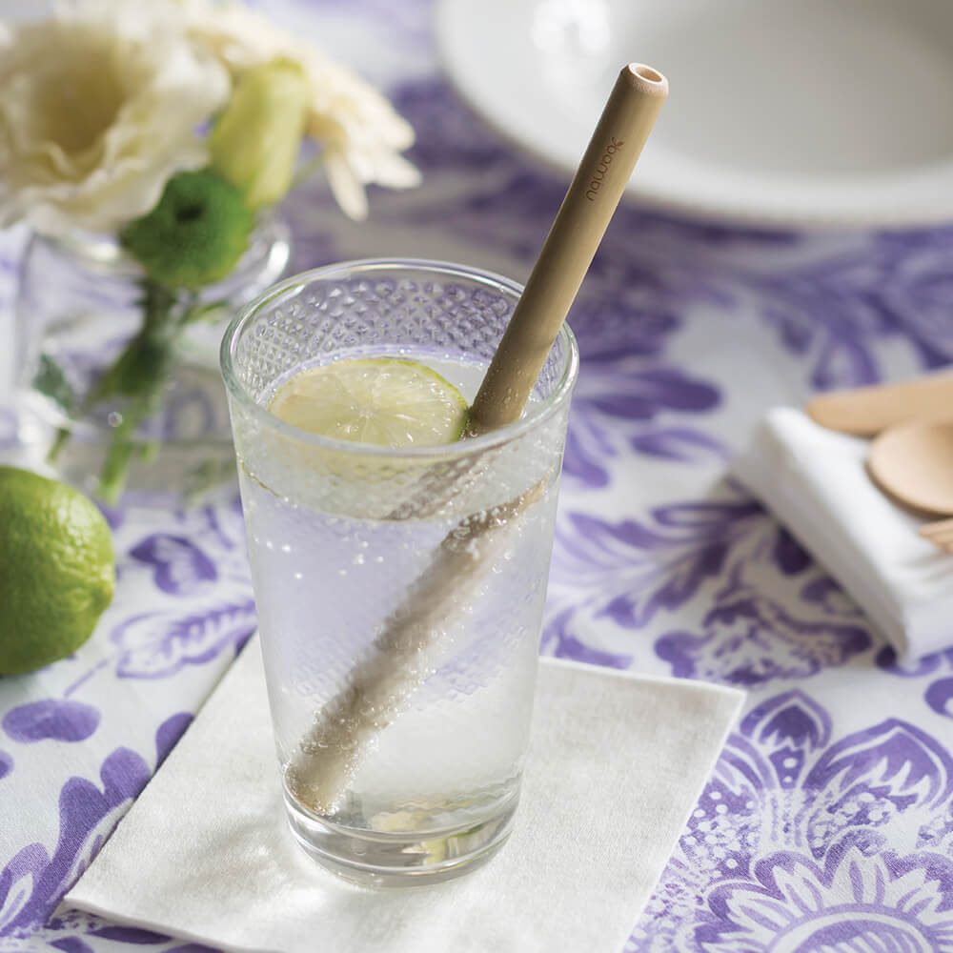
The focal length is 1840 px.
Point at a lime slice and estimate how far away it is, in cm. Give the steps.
Pixel: (374, 403)
Endpoints: (274, 395), (465, 409)
Apparent size = sqrt((465 - 274)**2 + (409 - 395)**2) = 192 px
True size ~ 4.5 cm
Distance = focal length * true size / apparent size = 1840 * 4.5 / 192 = 43.1 cm
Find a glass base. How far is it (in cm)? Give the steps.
Pixel: (399, 848)
Endpoints: (298, 842), (498, 848)
Apparent size = sqrt((498 - 298)**2 + (848 - 842)**2) = 200 px
True size ~ 5.0 cm
Distance = focal length * true size / apparent size = 1840 * 5.0 / 200 = 46.0 cm
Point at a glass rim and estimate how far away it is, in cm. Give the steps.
Pixel: (394, 453)
Endpoints: (222, 341), (574, 381)
Apparent size = sqrt((574 - 222)**2 + (381 - 341)**2) = 354 px
True size ~ 8.1 cm
Distance = focal length * true size / apparent size = 1840 * 8.1 / 354 = 42.1 cm
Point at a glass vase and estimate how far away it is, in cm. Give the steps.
Pixel: (93, 346)
Endpoints: (99, 497), (142, 272)
Apparent size = sqrt((142 - 99)**2 + (497 - 272)**2) = 229 px
True size ~ 7.6 cm
Distance = focal length * true size / apparent size = 1840 * 7.6 / 229 = 61.1 cm
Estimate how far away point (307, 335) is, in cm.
46.2
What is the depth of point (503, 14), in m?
0.757
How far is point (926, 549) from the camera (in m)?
0.544
